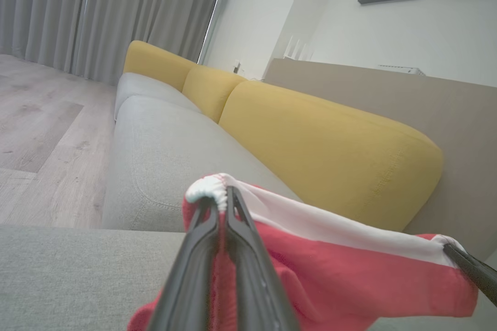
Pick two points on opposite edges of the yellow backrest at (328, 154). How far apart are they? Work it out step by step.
Actual span ≈ 112.3 cm
Edge pixels: (221, 117), (432, 190)
Span in the image = √((432 - 221)² + (190 - 117)²) = 223 px
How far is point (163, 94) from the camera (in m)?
1.55
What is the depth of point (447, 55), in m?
0.94
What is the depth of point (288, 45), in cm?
162.9
